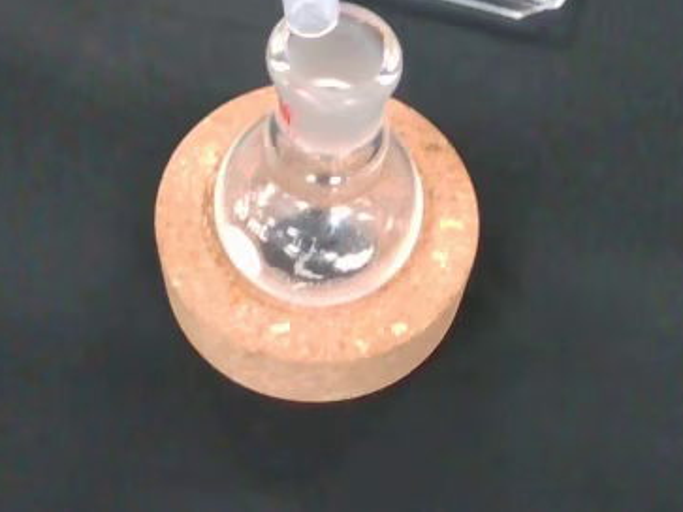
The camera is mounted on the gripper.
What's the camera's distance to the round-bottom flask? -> 9.8 inches, roughly.
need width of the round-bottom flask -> That'd be about 1.7 inches.
